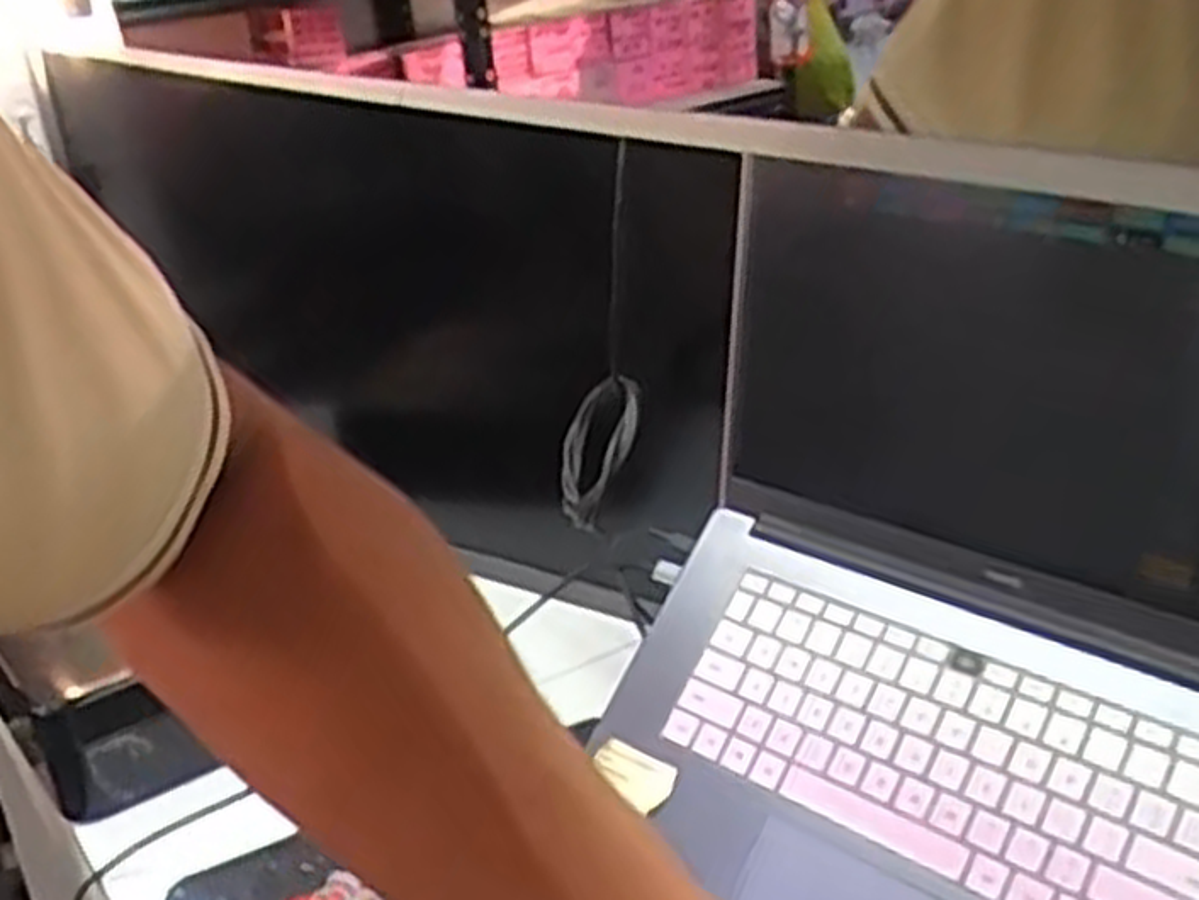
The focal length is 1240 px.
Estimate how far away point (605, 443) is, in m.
0.793
